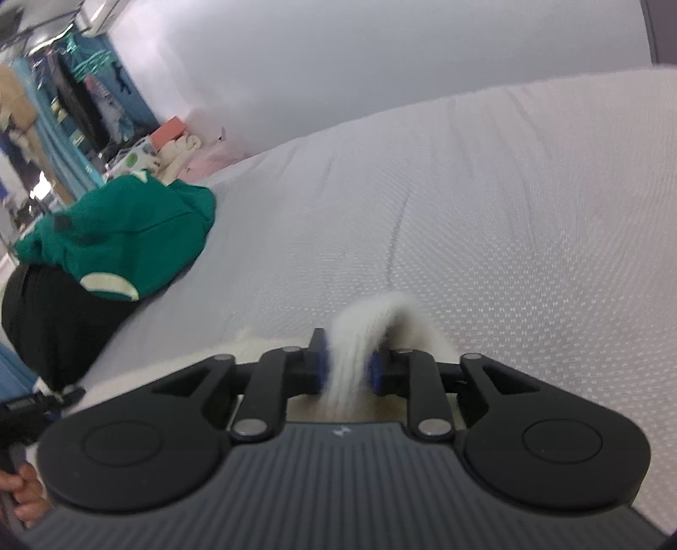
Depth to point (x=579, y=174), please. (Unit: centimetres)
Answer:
Somewhere near 22.4 cm.
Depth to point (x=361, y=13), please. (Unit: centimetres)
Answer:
Somewhere near 100.7 cm.
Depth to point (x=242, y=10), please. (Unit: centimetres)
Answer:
Somewhere near 108.0 cm.
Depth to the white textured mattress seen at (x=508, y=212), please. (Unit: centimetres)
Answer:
Somewhere near 23.9 cm.
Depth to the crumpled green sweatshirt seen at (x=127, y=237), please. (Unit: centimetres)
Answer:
Somewhere near 41.6 cm.
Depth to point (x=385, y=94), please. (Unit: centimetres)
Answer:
Somewhere near 125.2 cm.
